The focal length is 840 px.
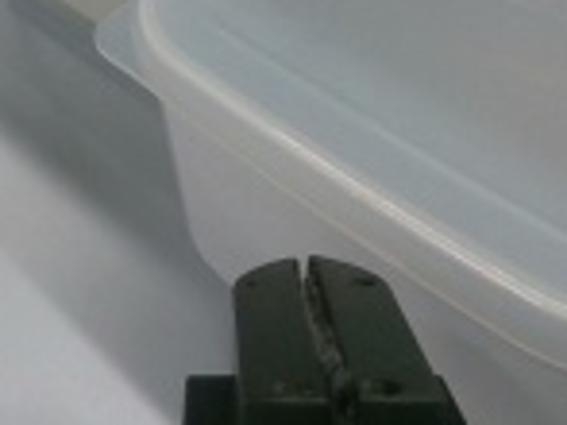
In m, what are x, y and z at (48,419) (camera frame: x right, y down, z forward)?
(-0.053, 0.046, 0.182)

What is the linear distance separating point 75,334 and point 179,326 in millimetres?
26

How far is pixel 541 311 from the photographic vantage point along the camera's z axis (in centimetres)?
9.5

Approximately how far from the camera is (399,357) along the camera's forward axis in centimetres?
8.3

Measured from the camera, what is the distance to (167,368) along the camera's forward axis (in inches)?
7.49

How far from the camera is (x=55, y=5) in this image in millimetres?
273

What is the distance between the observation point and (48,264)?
0.701 feet

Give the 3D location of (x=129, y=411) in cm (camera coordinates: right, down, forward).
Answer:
(-3.5, 4.4, 18.3)

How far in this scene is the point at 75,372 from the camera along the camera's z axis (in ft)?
0.626

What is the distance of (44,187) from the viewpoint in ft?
0.765

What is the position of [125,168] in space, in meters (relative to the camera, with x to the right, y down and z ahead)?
(-0.045, -0.012, 0.237)

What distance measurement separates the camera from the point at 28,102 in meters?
0.259

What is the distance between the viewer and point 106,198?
229mm
